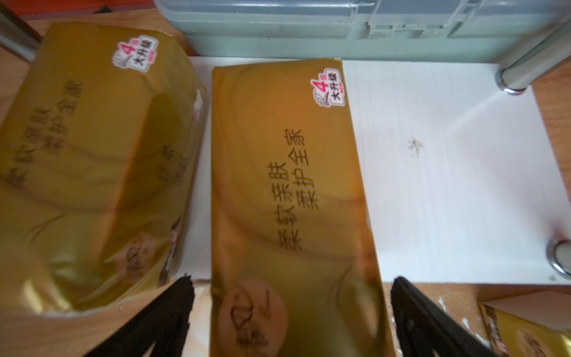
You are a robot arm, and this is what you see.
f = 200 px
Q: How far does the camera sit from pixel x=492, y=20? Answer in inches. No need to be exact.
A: 7 in
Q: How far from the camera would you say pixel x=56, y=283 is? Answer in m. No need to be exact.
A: 0.09 m
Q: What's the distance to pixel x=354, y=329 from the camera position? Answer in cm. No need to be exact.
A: 8 cm
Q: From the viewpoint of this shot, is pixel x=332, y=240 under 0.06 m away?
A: no
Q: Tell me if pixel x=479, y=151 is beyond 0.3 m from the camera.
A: no
